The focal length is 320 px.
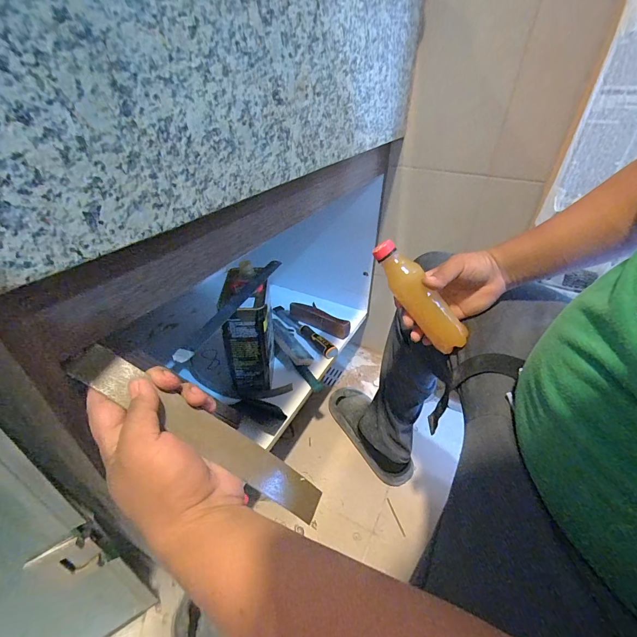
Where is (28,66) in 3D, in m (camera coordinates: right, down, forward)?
(-0.143, -0.124, 0.158)

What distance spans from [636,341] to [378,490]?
25.53 inches

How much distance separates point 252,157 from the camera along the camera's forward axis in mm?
315

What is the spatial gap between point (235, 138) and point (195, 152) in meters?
0.05

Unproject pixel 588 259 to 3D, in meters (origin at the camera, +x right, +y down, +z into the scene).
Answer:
(0.326, -0.072, 0.389)

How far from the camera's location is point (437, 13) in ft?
1.97

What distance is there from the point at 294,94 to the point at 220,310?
0.36m

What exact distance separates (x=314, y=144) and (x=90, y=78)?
0.892 ft

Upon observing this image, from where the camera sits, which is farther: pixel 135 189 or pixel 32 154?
pixel 135 189

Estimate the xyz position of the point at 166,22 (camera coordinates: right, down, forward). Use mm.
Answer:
(-98, -191, 208)

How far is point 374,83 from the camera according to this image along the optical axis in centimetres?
50.8

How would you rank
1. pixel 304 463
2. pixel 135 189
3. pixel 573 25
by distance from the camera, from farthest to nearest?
pixel 304 463
pixel 573 25
pixel 135 189

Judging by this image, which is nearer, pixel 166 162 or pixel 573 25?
pixel 166 162

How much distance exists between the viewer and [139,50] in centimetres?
19.9

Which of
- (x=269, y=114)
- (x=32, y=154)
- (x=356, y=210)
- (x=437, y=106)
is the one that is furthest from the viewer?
(x=356, y=210)

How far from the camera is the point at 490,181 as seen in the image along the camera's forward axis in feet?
2.28

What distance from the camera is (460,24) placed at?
0.60 metres

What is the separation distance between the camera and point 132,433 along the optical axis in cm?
21.0

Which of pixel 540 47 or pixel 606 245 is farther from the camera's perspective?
pixel 540 47

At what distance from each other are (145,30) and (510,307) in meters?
0.48

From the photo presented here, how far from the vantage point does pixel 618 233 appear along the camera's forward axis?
0.36m

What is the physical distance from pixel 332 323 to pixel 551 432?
0.70 metres

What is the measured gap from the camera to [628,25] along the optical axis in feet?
1.39
